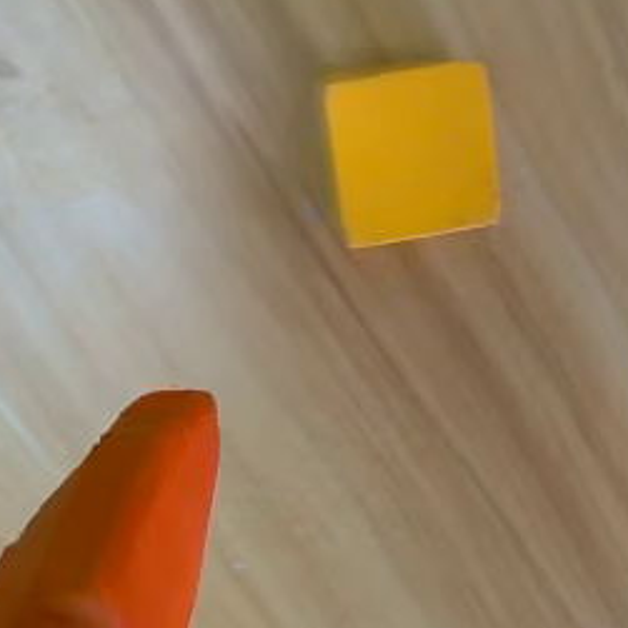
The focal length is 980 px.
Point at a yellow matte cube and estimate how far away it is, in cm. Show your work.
Position in the image: (414, 158)
Opposite edges: (400, 70), (424, 235)
Size in the image = √((424 − 400)² + (235 − 70)²) = 167 px
Physical size ≈ 3.9 cm
Depth = focal length × physical size ÷ size in the image = 980 × 3.9 ÷ 167 = 22.9 cm
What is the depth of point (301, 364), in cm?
28.5
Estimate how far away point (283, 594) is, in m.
0.308
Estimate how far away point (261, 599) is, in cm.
30.7
